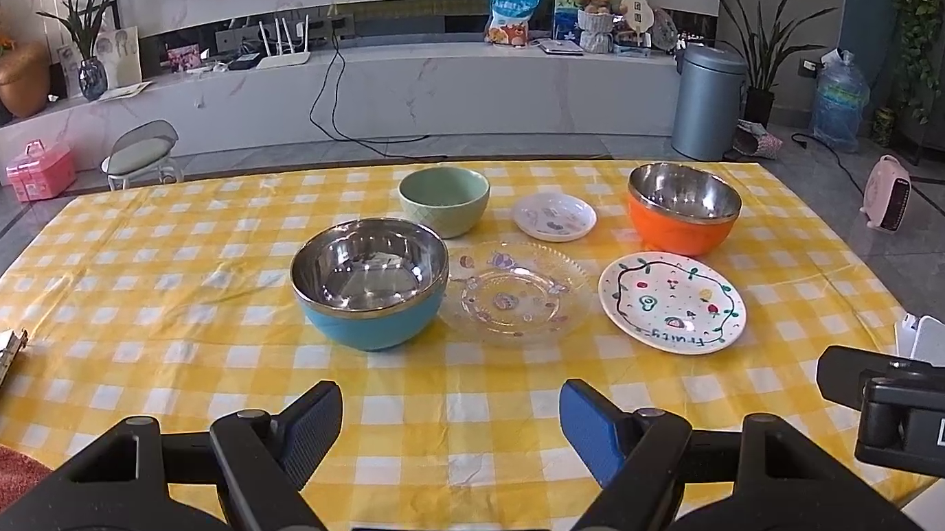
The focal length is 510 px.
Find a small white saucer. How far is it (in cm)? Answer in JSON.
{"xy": [553, 217], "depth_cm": 58.4}
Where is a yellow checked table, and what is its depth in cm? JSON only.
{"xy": [174, 291], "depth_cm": 49.1}
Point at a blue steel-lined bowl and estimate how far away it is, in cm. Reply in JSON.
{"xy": [371, 284], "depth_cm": 43.4}
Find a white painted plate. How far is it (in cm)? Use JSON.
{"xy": [672, 302], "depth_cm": 45.3}
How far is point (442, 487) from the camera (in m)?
0.32
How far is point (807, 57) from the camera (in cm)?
188.2
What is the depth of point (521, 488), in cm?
31.4
